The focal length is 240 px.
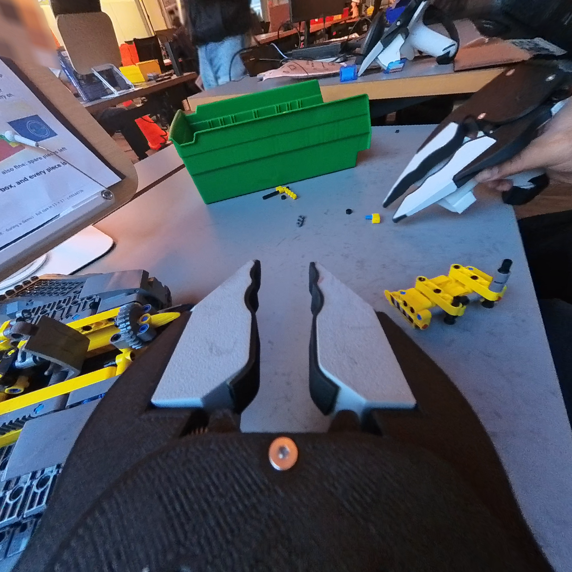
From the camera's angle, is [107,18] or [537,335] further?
[107,18]

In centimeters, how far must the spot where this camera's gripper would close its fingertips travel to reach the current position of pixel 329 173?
32.2

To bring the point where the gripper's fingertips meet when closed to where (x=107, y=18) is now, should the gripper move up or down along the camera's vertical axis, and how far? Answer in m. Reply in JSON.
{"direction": "up", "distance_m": 1.516}

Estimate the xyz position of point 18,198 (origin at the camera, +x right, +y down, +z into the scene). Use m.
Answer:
(-0.269, -0.088, 0.241)

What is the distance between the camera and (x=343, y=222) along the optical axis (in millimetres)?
308

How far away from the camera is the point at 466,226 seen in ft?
0.882

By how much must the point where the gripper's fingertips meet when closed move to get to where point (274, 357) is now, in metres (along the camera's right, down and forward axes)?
(-0.009, 0.073, 0.042)

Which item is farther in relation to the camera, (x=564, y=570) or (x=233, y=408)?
(x=564, y=570)

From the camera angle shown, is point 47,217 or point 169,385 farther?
point 47,217

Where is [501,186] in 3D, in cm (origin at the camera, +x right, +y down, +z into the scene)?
(23.7, -11.0, 26.4)

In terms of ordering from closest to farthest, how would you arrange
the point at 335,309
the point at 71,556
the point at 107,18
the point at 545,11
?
the point at 71,556 → the point at 335,309 → the point at 545,11 → the point at 107,18

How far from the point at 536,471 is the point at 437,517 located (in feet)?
0.490

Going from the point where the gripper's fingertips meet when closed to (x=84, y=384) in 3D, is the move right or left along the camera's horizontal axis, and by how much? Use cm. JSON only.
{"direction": "left", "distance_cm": 11.2}

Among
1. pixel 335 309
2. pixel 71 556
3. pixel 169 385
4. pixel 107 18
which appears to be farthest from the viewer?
pixel 107 18

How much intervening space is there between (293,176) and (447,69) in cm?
38.6

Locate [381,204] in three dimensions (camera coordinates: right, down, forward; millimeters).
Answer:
(129, -110, 324)

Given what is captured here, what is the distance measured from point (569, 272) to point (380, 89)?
62.5 cm

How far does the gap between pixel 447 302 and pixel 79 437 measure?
0.199m

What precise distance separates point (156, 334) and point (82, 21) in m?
2.073

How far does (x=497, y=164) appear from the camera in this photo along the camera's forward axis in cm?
22.7

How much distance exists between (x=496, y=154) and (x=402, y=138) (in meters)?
0.325

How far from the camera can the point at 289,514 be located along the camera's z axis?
0.042m

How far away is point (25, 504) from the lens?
109 millimetres

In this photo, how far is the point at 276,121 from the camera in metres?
0.330

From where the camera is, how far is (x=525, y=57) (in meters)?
0.412

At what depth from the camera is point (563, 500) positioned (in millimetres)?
119

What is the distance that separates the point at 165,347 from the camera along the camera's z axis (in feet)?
0.258
